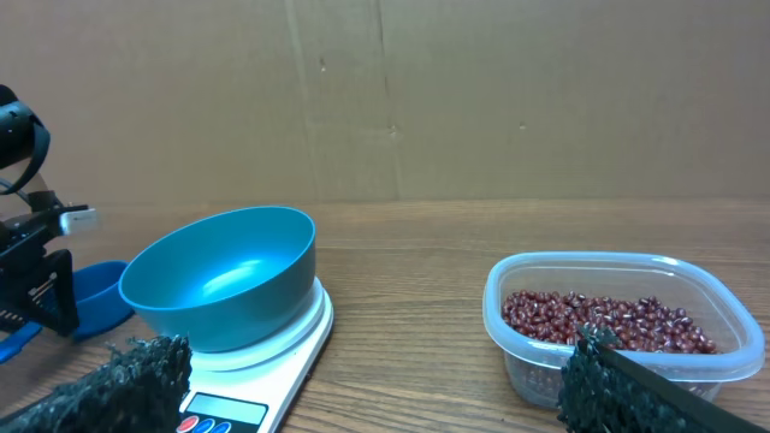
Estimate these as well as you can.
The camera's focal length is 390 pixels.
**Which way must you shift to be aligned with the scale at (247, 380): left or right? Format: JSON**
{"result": "left"}

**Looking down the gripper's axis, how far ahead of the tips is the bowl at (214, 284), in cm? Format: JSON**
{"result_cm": 26}

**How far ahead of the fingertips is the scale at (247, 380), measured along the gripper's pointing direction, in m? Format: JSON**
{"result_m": 0.15}

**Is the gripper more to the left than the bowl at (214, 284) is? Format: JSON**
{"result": false}

